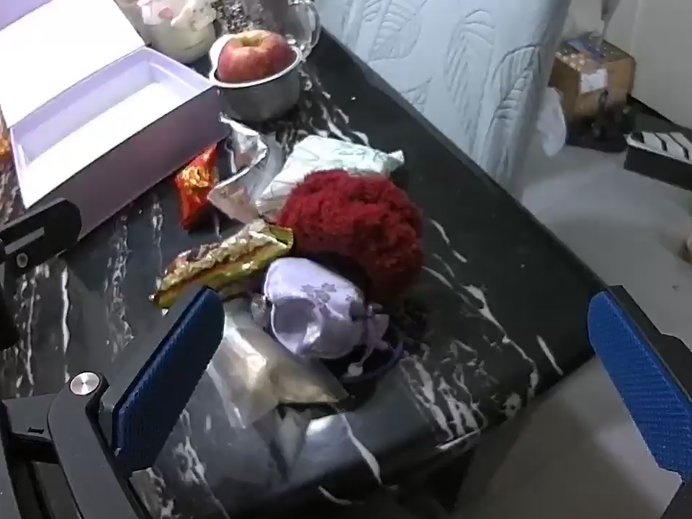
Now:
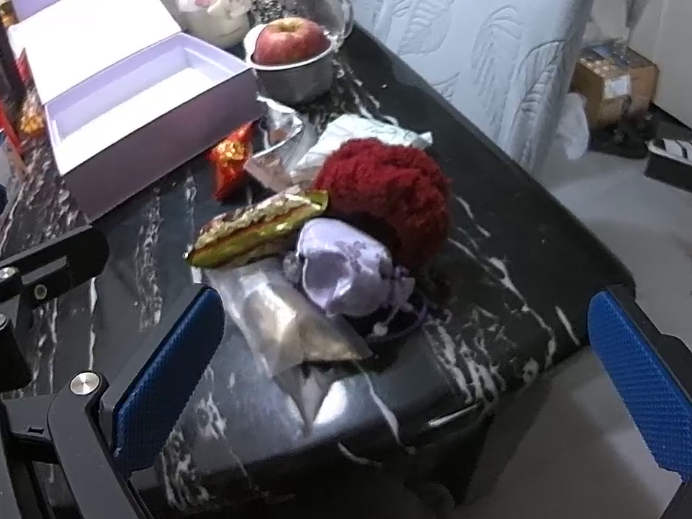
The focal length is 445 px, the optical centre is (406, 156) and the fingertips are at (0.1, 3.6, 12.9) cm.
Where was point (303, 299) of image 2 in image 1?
[273, 344]
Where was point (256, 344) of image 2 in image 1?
[228, 393]
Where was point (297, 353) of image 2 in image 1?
[270, 399]
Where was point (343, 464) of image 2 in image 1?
[325, 505]
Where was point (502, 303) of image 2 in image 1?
[482, 336]
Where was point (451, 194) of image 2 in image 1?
[425, 221]
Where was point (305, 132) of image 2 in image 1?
[270, 157]
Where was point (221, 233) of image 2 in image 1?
[185, 274]
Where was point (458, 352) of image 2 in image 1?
[437, 390]
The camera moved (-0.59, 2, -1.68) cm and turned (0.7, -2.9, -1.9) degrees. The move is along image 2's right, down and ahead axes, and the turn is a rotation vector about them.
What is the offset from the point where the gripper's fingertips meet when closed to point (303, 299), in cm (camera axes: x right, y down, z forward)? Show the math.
Same point in image 1: (273, 344)
Lens distortion: too large to triangulate
Estimated depth ≈ 23.2 cm
Right of the camera ≈ -5.7 cm
Down from the camera ≈ 7.9 cm
Offset = (right, down, depth) − fingertips = (-5.7, 7.9, 23.2) − (0.1, 3.6, 12.9) = (-5.8, 4.3, 10.3) cm
Between the fingers? no
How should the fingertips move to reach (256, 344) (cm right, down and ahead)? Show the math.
Same point in image 1: (228, 393)
Lens distortion: too large to triangulate
Estimated depth ≈ 21.3 cm
Right of the camera ≈ -8.0 cm
Down from the camera ≈ 10.0 cm
Offset = (right, down, depth) − fingertips = (-8.0, 10.0, 21.3) − (0.1, 3.6, 12.9) = (-8.1, 6.4, 8.4) cm
Between the fingers? no
